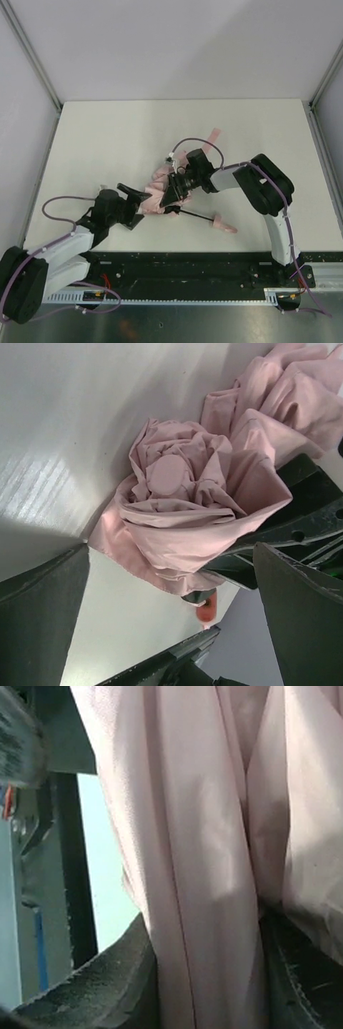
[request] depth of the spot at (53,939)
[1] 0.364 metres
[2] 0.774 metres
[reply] 1
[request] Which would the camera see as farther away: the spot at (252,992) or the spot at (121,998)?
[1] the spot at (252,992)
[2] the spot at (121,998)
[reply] 1
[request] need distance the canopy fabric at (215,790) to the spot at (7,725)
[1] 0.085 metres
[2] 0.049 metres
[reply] 2
